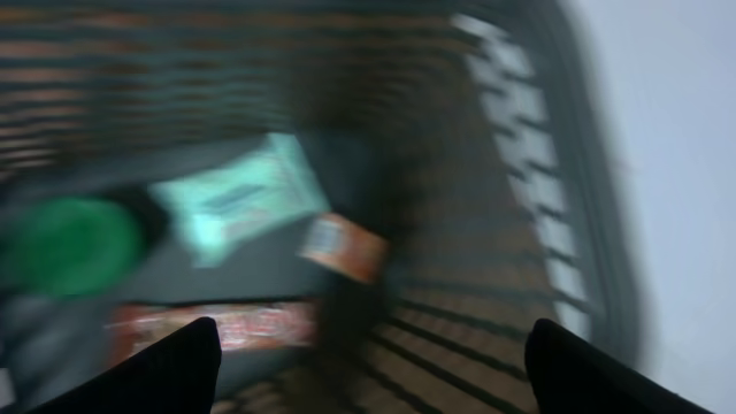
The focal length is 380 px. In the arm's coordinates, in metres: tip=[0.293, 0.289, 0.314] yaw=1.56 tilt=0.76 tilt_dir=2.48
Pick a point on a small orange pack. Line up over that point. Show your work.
Small orange pack: pixel (343, 244)
Where the gripper would land: (212, 277)
Gap right in the picture ≈ 0.130 m
Gap up in the picture ≈ 0.033 m
Picture right, in the arm's axes = (cos(yaw), sin(yaw)) = (cos(1.56), sin(1.56)) = (0.011, 1.000)
Picture up, in the arm's axes = (-sin(yaw), cos(yaw)) = (-1.000, 0.011)
Move = gap right * picture right + gap up * picture up = 0.130 * (0.011, 1.000) + 0.033 * (-1.000, 0.011) = (-0.032, 0.130) m
Goal = tip + move = (0.293, 0.289) + (-0.032, 0.130) = (0.261, 0.419) m
Distance to move = sqrt((-0.032)^2 + 0.130^2) = 0.134 m
Already lined up (within 0.02 m)? 0.134 >= 0.02, so no
